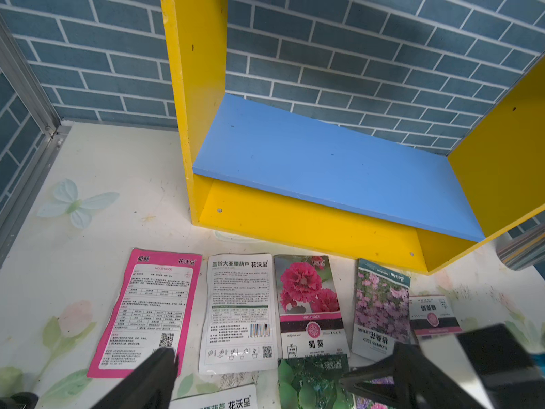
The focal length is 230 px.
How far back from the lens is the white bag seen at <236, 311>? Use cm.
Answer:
36.8 cm
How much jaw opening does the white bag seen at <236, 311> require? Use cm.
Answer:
11.4 cm
